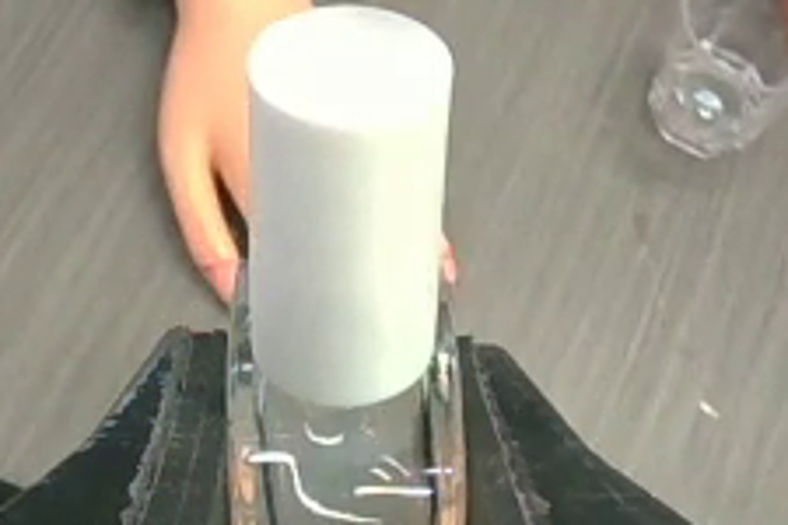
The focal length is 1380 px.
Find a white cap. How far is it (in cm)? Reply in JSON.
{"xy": [344, 82], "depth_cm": 10.1}
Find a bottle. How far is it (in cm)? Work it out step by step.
Position in the image: (344, 400)
Edge pixels: (232, 355), (453, 355)
Size in pixels = 453 - 232 = 221 px
Physical size ~ 1.9 cm
Depth = focal length * physical size / size in pixels = 1380 * 1.9 / 221 = 11.9 cm
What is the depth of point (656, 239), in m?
0.55
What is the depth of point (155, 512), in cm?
9.5
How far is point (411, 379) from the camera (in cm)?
11.5
